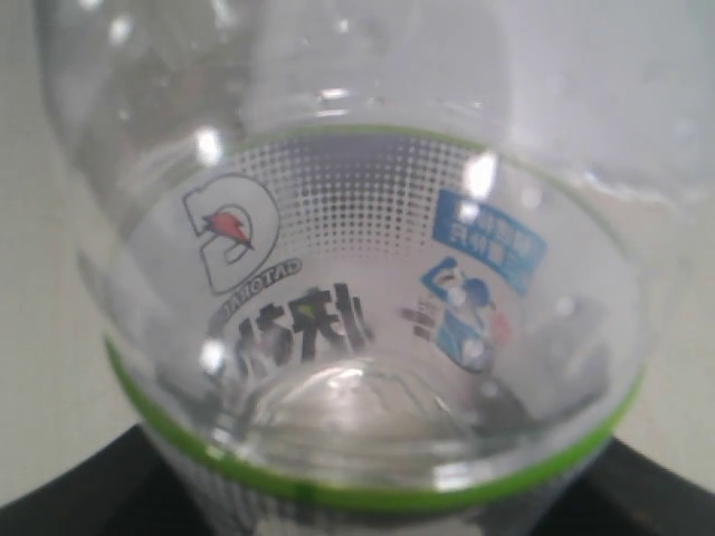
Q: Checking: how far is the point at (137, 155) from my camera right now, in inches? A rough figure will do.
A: 10 in.
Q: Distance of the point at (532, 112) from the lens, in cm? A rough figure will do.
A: 28 cm.
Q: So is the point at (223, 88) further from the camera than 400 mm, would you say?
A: No.
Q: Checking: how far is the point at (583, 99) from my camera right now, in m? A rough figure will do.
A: 0.28 m.
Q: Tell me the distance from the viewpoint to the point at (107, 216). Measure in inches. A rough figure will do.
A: 10 in.
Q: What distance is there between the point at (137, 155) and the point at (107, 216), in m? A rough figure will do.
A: 0.03 m.
